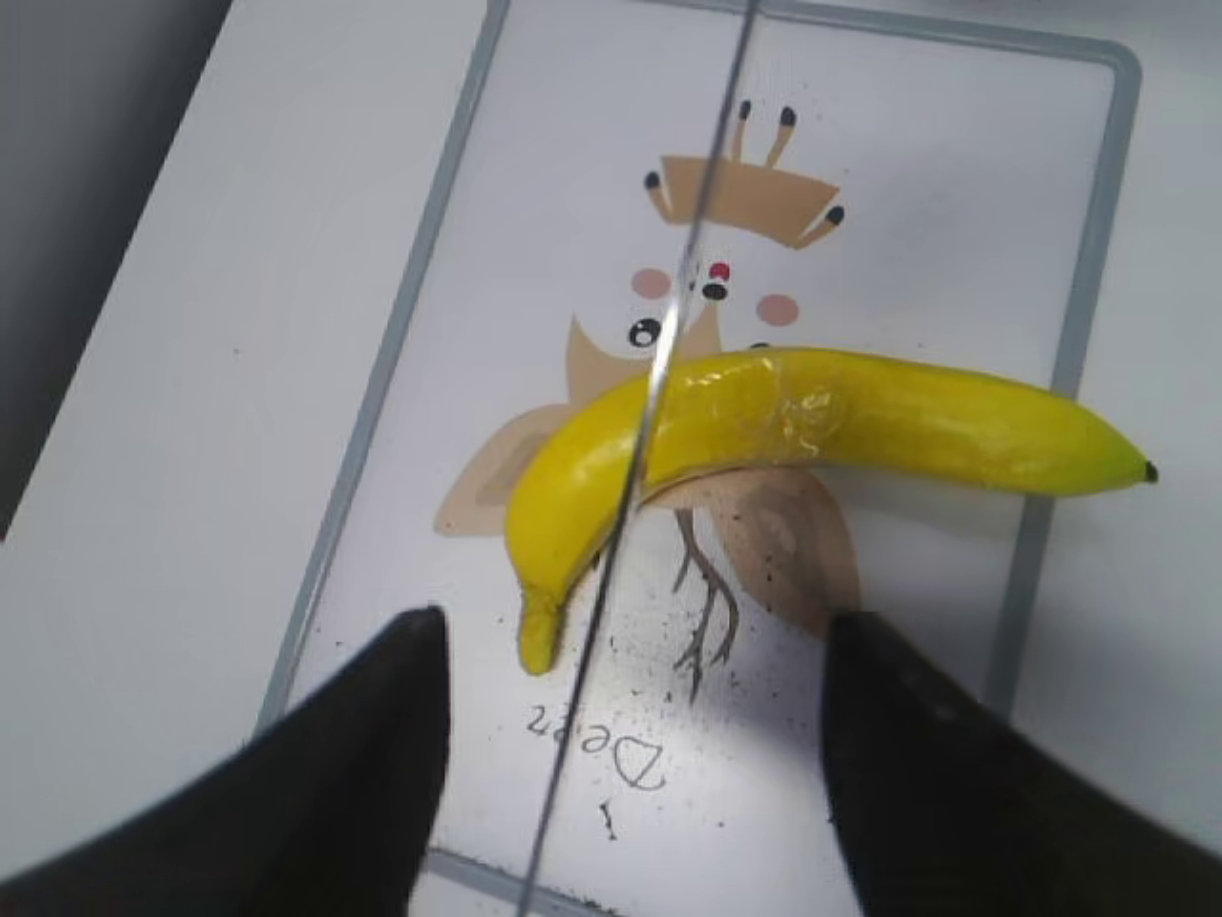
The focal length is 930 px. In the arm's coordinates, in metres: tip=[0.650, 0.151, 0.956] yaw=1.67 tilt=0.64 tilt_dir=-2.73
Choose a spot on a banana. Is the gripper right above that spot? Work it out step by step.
Banana: pixel (757, 405)
Where the gripper would land: (748, 674)
Gap right in the image ≈ 0.007 m
Gap up in the image ≈ 0.074 m
Image right, in the arm's axes = (cos(yaw), sin(yaw)) = (cos(1.67), sin(1.67)) = (-0.099, 0.995)
Image up, in the arm's axes = (-sin(yaw), cos(yaw)) = (-0.995, -0.099)
Move = gap right × image right + gap up × image up = 0.007 × (-0.099, 0.995) + 0.074 × (-0.995, -0.099) = (-0.074, 0.000) m
Goal = tip + move = (0.650, 0.151) + (-0.074, 0.000) = (0.576, 0.151) m
Length of the move = √((-0.074)² + 0.000²) = 0.074 m
Lined up (within 0.02 m)? 0.074 ≥ 0.02, so no
